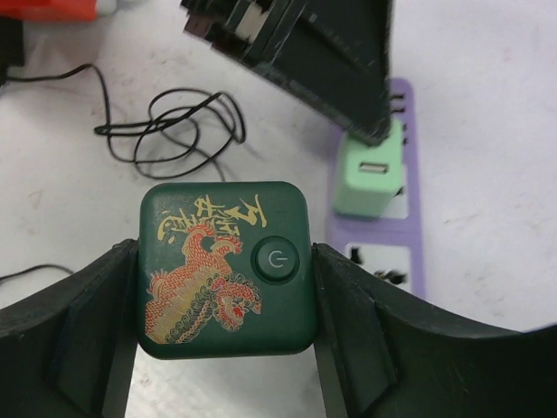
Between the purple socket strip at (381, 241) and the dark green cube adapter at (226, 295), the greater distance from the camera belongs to the purple socket strip.
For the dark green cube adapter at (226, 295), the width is 53 mm.
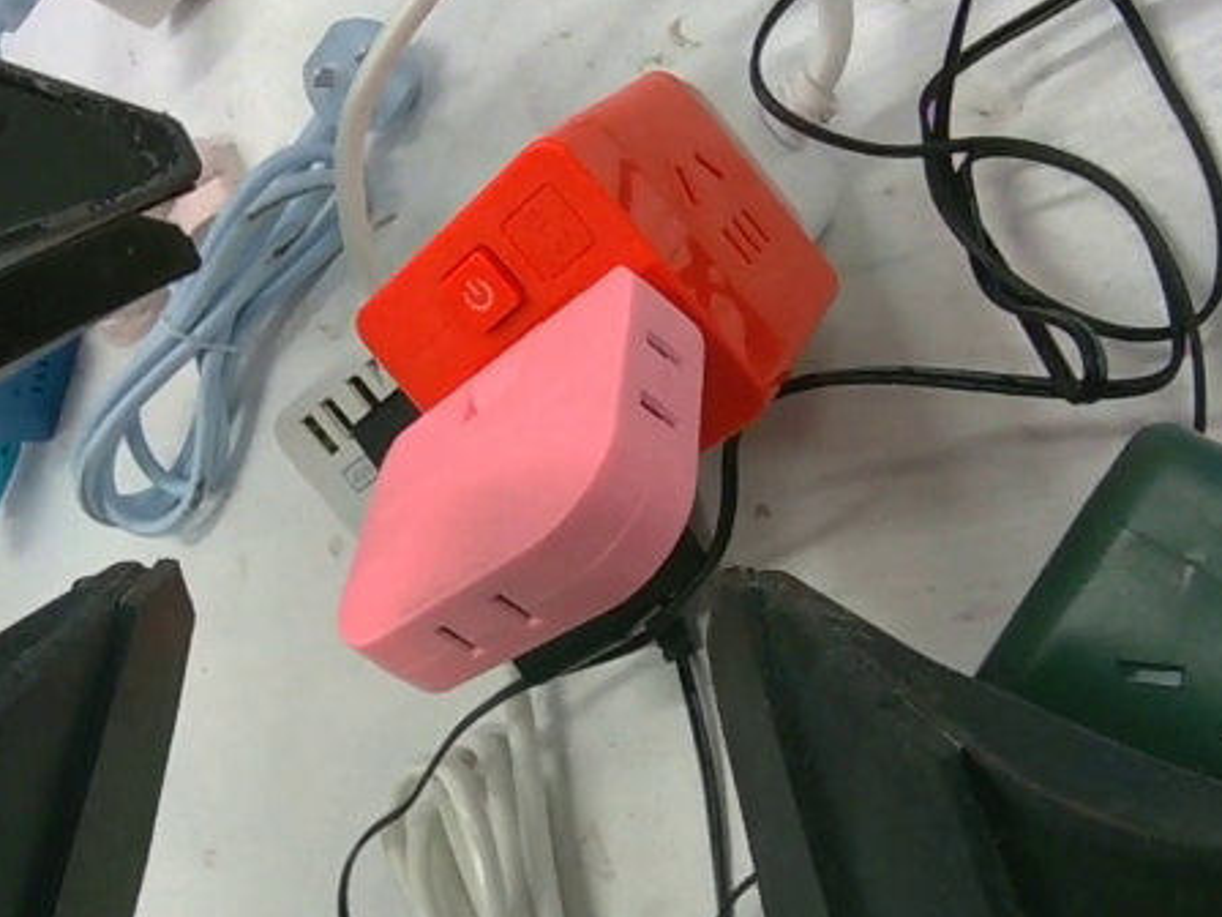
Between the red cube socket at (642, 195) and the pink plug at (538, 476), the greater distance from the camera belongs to the red cube socket.
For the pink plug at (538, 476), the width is 70 mm.
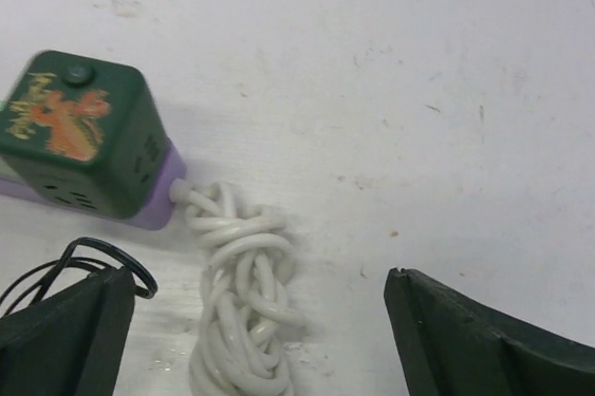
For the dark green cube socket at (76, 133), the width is 74 mm.
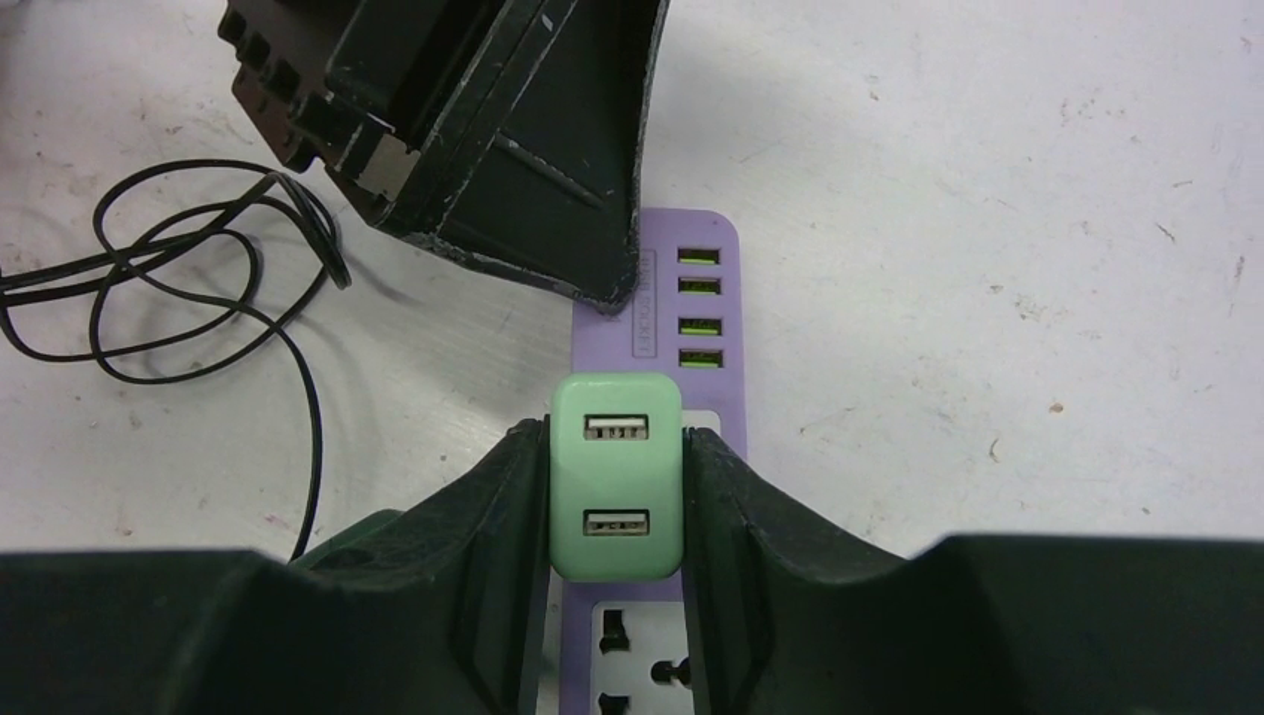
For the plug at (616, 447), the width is 25 mm.
